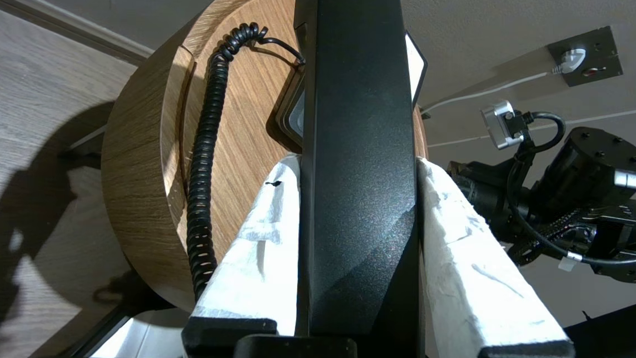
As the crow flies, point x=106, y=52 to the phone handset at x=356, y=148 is 87 cm.
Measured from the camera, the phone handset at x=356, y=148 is 10 cm away.
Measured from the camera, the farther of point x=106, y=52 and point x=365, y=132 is point x=106, y=52.
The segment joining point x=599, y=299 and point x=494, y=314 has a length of 92 cm.
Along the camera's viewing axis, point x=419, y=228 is 10 cm out.
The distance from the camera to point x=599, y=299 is 75 cm.
